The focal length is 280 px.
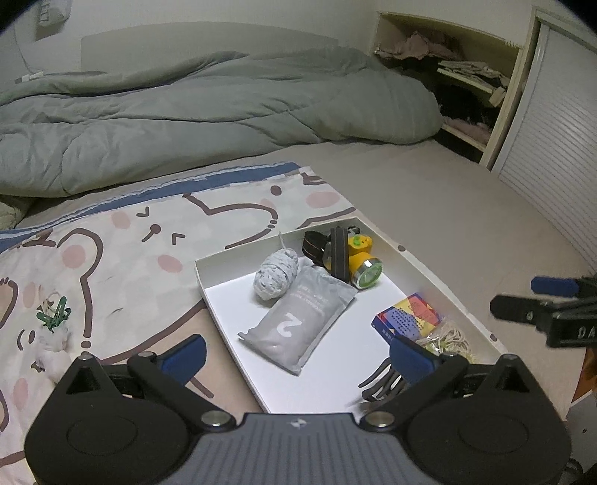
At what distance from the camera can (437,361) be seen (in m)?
0.095

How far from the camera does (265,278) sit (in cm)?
33.5

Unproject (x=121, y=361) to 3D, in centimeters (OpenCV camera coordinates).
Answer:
(-20.0, 10.1, 26.0)

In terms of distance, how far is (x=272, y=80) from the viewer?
73.1 centimetres

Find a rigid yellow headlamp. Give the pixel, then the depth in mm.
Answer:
[359, 263], 373 mm

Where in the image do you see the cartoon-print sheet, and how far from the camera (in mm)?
(123, 238), 377 mm

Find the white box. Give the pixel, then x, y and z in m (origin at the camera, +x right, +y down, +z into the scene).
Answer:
(209, 278), at (-0.115, 0.007, 0.348)

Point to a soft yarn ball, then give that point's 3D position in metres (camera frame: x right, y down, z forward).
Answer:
(274,275), at (-0.028, 0.004, 0.336)

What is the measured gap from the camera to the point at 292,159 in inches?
27.15

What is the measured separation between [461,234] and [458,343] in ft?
1.207

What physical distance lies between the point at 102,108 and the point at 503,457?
853 millimetres

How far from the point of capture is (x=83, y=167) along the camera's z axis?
44.6 centimetres

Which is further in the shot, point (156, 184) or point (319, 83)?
point (319, 83)

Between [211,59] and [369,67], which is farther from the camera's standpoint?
[369,67]

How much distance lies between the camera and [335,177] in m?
0.655

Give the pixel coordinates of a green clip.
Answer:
[59,314]

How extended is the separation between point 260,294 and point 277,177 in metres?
0.307

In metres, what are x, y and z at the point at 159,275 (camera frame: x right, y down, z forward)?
(-0.195, 0.004, 0.359)

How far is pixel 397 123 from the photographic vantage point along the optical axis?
2.904ft

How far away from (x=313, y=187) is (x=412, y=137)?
67.9cm

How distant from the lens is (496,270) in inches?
19.57

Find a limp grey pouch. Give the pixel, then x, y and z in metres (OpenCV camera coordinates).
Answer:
(298, 328), at (0.001, 0.061, 0.307)

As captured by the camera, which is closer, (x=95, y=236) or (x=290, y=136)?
(x=95, y=236)
